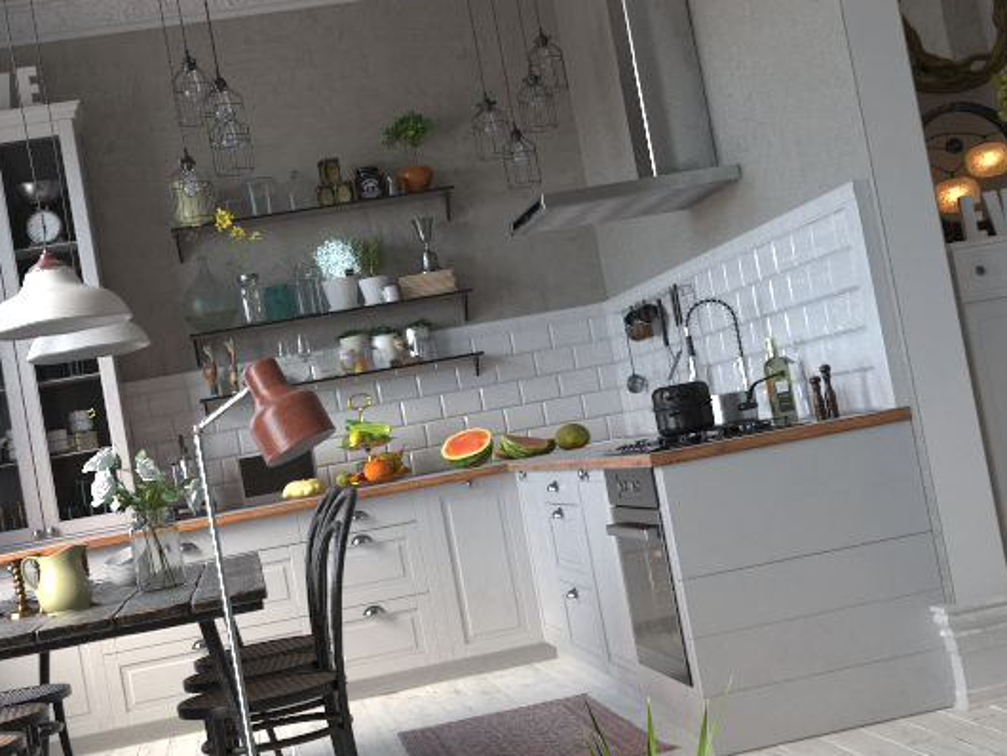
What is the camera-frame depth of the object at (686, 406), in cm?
492.7
